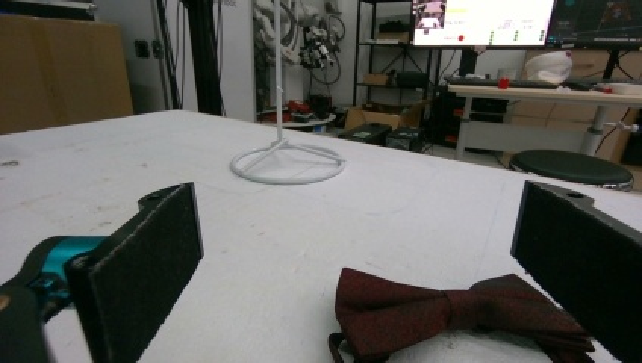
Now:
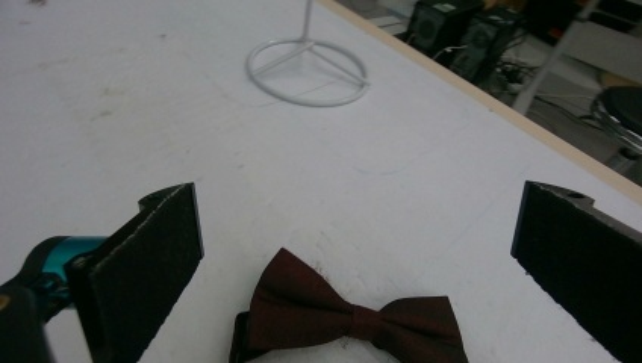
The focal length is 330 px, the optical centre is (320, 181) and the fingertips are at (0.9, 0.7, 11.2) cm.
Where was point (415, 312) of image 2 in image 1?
[499, 285]
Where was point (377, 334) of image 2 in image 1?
[479, 310]
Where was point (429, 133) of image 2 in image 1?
[412, 181]
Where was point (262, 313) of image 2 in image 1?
[358, 320]
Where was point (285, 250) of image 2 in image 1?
[347, 268]
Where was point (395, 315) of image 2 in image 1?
[485, 289]
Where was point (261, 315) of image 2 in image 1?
[357, 322]
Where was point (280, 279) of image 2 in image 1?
[357, 289]
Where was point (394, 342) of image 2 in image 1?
[500, 312]
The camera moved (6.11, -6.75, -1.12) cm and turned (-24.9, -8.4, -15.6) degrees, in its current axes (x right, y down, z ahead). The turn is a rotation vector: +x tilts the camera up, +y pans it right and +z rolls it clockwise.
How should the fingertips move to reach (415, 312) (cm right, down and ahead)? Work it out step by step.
In image 1: (499, 285)
Lens distortion: small
With the camera's turn undone = (499, 285) rotated by (24.9, 8.4, 15.6) degrees = (534, 194)
Disparity in x = 534 - 415 = 119 px
Pixels from centre = 534 - 320 = 214 px
Depth = (focal length * move right - pixels from centre * move ahead) / disparity = (330 * 6.11 - 214 * (-1.12)) / 119 = (2016.3 - (-239.68)) / 119 = 2255.98 / 119 = 19.0 cm
Right of the camera = (x - centre x) * depth / focal length = (415 - 320) * 19.0 / 330 = 5.5 cm
Down from the camera = (y - centre y) * depth / focal length = (312 - 181) * 19.0 / 330 = 7.5 cm
From the fingertips = (right, down, depth) - fingertips = (5.5, 7.5, 19.0) - (0.9, 0.7, 11.2) = (4.6, 6.8, 7.8) cm
Between the fingers? no
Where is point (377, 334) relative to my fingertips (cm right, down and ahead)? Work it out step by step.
In image 1: (479, 310)
Lens distortion: small
With the camera's turn undone = (479, 310) rotated by (24.9, 8.4, 15.6) degrees = (502, 209)
Disparity in x = 502 - 377 = 125 px
Pixels from centre = 502 - 320 = 182 px
Depth = (focal length * move right - pixels from centre * move ahead) / disparity = (330 * 6.11 - 182 * (-1.12)) / 125 = (2016.3 - (-203.84)) / 125 = 2220.14 / 125 = 17.8 cm
Right of the camera = (x - centre x) * depth / focal length = (377 - 320) * 17.8 / 330 = 3.1 cm
Down from the camera = (y - centre y) * depth / focal length = (334 - 181) * 17.8 / 330 = 8.3 cm
From the fingertips = (right, down, depth) - fingertips = (3.1, 8.3, 17.8) - (0.9, 0.7, 11.2) = (2.2, 7.6, 6.6) cm
Between the fingers? no
